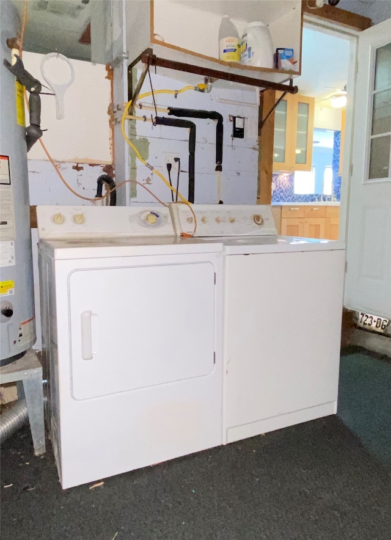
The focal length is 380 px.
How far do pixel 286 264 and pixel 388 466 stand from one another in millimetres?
889

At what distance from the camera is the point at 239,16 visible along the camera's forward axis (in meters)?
2.16

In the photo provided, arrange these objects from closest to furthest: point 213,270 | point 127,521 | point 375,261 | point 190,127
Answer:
1. point 127,521
2. point 213,270
3. point 190,127
4. point 375,261

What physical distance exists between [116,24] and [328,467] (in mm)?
2392

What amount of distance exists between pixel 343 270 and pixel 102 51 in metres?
1.76

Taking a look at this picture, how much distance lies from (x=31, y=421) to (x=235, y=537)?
2.86ft

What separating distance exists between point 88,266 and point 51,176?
97cm

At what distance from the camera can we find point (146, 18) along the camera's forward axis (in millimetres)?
1754

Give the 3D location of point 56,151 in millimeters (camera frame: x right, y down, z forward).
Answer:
(-735, -628, 2012)

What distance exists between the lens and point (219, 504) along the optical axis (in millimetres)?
1294

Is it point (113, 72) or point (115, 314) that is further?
point (113, 72)

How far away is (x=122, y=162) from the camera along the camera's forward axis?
2086 mm

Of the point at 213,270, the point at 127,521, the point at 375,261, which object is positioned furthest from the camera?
the point at 375,261

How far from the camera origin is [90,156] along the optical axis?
2105mm

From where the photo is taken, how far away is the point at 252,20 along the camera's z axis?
7.24 feet

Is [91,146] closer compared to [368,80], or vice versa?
[91,146]

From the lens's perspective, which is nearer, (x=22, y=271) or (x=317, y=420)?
(x=22, y=271)

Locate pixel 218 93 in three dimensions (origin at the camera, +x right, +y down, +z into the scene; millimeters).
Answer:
(141, -1087, 2340)

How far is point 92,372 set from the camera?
4.28 feet

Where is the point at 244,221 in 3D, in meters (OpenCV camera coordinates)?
(0.27, -0.26, 2.07)

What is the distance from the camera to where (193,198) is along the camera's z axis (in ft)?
7.53

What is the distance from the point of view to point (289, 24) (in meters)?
2.11

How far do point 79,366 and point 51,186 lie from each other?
44.5 inches
